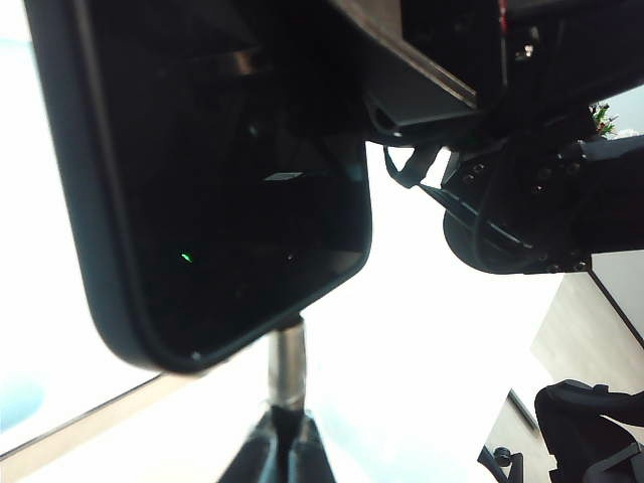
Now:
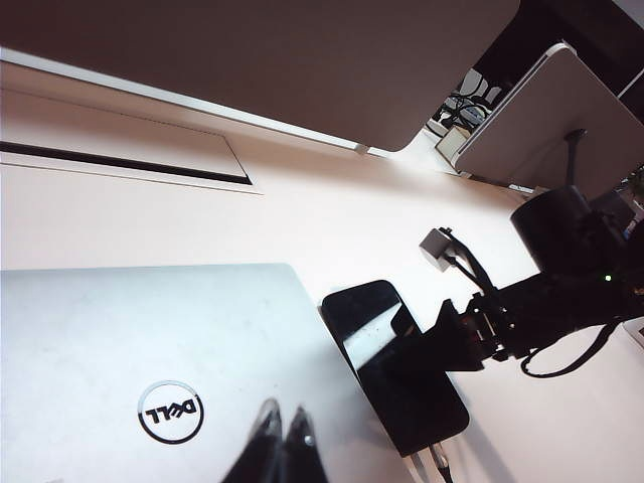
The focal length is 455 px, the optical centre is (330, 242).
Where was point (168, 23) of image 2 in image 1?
out of view
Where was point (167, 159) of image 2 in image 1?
out of view
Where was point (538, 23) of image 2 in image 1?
out of view
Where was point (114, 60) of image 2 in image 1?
out of view
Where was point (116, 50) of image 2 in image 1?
out of view
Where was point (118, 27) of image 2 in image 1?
out of view
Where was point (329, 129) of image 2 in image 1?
out of view
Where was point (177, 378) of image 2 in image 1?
out of view
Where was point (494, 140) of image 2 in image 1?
out of view
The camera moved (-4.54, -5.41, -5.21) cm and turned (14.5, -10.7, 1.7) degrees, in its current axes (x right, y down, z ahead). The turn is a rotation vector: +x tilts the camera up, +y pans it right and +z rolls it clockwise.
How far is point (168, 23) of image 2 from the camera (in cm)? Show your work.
Same point in image 1: out of view, so can't triangulate
Depth ~ 48.2 cm
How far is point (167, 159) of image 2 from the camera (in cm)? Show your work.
Same point in image 1: out of view, so can't triangulate
Depth ~ 48.9 cm
